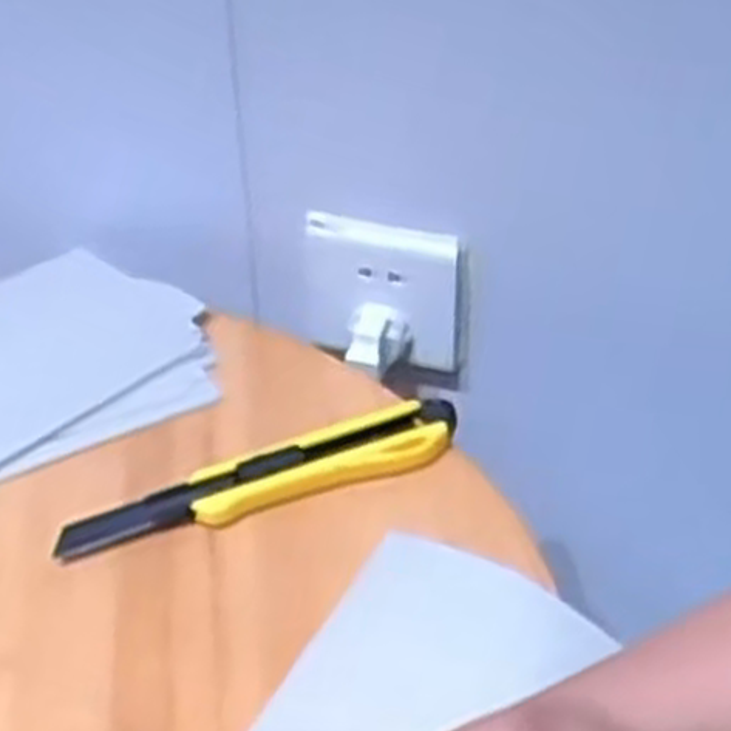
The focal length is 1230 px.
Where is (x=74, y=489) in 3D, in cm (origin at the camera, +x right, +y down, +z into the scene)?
(-13.7, 5.8, 58.8)

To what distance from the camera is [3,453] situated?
0.615 m

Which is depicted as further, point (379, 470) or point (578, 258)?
point (578, 258)

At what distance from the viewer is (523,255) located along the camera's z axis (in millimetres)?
671

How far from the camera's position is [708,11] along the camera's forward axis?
0.543 m

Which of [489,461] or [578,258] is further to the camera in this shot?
[489,461]

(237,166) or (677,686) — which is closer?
(677,686)

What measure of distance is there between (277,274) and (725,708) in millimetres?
406

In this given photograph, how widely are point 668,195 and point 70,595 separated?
347 millimetres

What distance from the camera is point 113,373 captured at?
0.646 meters

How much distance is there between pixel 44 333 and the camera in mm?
660

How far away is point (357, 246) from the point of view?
66.1cm

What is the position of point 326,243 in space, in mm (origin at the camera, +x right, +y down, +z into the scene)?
(-21, -66, 665)

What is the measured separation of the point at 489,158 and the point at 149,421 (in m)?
0.219

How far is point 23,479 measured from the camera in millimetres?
596

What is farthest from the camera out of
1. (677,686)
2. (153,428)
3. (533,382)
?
(533,382)

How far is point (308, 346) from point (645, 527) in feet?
0.761

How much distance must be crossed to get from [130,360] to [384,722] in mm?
249

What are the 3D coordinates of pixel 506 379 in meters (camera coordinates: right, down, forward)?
(0.082, 0.008, 0.717)

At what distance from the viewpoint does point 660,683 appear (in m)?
0.356

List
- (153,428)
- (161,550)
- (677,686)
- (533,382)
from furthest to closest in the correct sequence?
(533,382) → (153,428) → (161,550) → (677,686)

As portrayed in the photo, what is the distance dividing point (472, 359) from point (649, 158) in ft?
0.532

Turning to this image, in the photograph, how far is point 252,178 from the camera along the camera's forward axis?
67.1 centimetres
